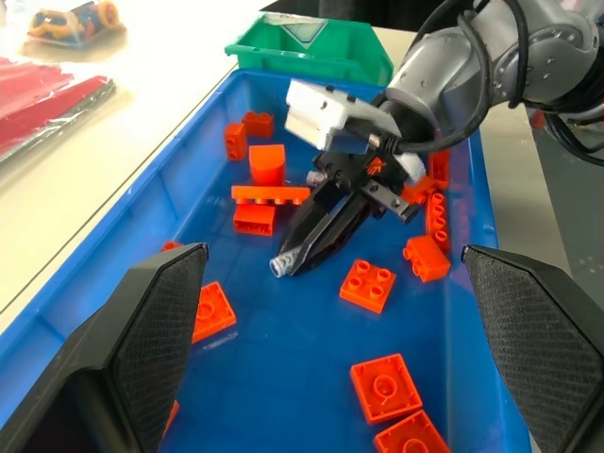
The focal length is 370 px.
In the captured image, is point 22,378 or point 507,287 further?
point 22,378

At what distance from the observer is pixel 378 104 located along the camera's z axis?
257mm

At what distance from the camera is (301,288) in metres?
0.246

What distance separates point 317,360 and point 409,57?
205mm

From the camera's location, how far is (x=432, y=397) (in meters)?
0.200

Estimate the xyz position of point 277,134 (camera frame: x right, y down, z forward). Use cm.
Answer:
(-2.3, -9.7, 36.7)

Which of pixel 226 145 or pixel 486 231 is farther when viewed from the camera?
pixel 226 145

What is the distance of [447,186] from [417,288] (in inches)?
3.98

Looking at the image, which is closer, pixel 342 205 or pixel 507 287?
pixel 507 287

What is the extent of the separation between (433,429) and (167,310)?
16.0 cm

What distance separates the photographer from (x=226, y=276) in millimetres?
251

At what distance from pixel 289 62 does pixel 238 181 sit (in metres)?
0.129

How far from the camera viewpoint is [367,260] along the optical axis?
10.33 inches

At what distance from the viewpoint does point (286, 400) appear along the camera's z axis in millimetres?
199

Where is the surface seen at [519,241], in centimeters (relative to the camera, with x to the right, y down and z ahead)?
(17.1, 0.7, 28.7)

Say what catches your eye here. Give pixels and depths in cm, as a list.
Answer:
- bin floor (274, 316): 23.2 cm

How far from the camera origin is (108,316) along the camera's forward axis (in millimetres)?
63

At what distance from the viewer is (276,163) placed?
29.2cm
